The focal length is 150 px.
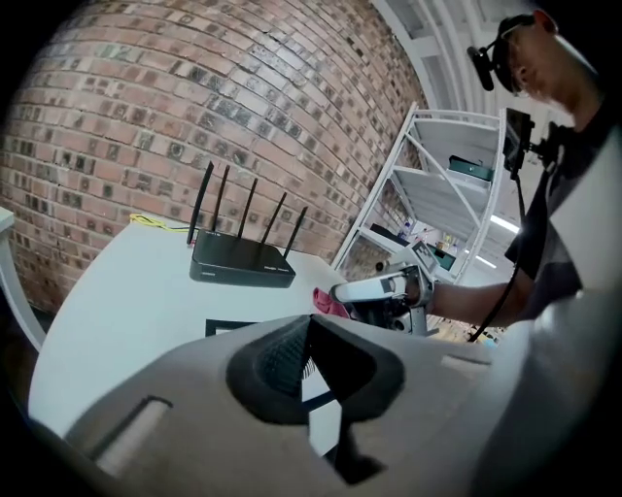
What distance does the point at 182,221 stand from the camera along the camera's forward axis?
405 mm

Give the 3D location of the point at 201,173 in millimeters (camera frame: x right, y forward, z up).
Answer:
(-343, 380, 226)

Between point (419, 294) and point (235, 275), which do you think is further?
point (235, 275)

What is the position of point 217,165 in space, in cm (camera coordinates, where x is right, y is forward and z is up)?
(-29.7, 39.6, 25.5)

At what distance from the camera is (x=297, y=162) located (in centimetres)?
54.0

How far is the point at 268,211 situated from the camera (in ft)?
1.869

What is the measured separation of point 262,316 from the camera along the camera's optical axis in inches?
10.14

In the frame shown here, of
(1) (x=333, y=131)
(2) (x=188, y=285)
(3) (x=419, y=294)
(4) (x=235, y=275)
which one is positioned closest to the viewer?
(3) (x=419, y=294)

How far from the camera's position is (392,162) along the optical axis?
75.3 centimetres

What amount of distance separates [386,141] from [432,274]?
925 mm

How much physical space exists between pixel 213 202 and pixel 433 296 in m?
0.633

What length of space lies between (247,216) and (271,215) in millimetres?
99

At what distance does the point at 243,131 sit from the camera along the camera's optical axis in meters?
0.388

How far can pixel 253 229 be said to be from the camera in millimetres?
568

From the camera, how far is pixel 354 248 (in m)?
1.031

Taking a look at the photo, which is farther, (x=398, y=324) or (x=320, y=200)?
(x=320, y=200)

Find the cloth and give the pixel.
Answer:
(328, 303)

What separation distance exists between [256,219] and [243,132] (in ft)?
1.046
